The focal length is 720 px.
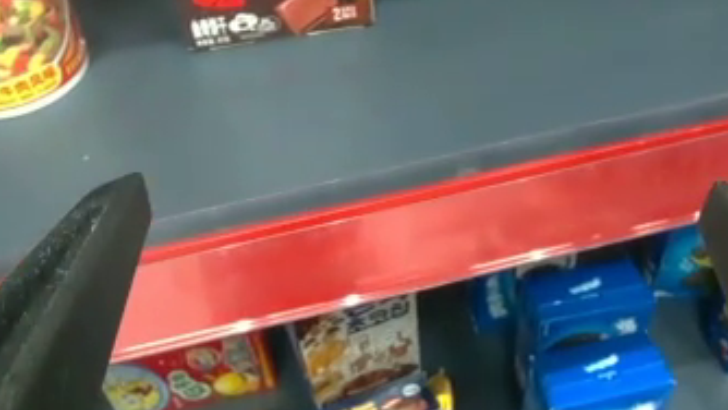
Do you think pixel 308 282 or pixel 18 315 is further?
pixel 308 282

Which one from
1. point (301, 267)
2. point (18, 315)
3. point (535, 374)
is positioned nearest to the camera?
point (18, 315)

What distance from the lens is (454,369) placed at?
0.663 meters

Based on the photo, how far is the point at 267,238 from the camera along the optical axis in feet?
0.858

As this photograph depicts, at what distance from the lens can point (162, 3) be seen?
1.230 ft

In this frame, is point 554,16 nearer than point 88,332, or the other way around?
point 88,332

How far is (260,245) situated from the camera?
0.859 ft

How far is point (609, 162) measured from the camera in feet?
0.918

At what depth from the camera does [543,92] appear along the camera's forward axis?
30.5 centimetres

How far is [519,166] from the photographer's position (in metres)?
0.276

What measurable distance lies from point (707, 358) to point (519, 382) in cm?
18.9

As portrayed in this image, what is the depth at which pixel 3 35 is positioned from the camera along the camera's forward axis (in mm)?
289

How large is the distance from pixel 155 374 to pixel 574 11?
1.469 ft

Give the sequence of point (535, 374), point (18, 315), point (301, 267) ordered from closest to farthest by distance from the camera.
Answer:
point (18, 315)
point (301, 267)
point (535, 374)

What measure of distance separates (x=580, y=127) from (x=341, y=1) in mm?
126

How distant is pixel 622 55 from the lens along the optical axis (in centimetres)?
32.0

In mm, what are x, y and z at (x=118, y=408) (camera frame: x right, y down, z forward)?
(-213, 177, 614)

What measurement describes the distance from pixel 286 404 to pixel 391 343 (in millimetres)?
107

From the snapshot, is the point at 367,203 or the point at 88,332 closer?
the point at 88,332

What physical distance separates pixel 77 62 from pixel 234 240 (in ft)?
0.438

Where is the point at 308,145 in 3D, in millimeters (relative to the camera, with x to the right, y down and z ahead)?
(-22, -24, 290)

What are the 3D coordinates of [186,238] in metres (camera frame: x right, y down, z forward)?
(-0.065, 0.012, 0.263)

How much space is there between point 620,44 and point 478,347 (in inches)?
16.04
